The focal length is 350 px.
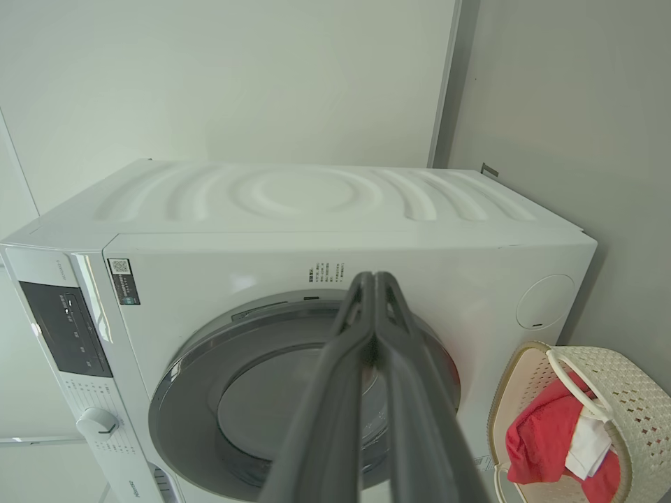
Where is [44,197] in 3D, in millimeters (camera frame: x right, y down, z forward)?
(-778, -144, 960)

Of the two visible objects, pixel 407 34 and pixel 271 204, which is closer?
pixel 271 204

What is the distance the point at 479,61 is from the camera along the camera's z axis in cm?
88.7

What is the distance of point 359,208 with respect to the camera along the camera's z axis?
0.539m

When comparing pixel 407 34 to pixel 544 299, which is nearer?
pixel 544 299

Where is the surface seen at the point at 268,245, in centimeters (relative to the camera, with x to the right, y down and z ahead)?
(-8.2, -0.7, 43.0)

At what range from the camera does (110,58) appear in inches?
32.73

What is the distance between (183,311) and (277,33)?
0.682 m

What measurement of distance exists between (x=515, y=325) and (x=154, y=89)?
931 mm

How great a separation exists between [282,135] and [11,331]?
1106 millimetres

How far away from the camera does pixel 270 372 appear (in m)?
0.484

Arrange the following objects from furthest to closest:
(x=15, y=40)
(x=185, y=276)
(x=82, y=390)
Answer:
(x=15, y=40) → (x=82, y=390) → (x=185, y=276)

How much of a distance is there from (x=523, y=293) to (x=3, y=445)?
6.342ft

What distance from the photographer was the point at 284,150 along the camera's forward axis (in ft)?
3.037

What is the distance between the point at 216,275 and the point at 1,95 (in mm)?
873

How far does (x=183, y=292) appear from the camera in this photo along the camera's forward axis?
42.8 centimetres

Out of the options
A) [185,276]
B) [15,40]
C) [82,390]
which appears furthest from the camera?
[15,40]

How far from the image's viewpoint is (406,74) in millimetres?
859

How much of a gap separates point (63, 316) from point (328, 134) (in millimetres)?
691

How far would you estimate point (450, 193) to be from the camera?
2.015ft

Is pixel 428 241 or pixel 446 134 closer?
pixel 428 241

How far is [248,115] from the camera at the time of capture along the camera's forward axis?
2.905ft

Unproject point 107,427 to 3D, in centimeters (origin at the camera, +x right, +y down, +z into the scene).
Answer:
(-33.6, 26.0, 50.1)
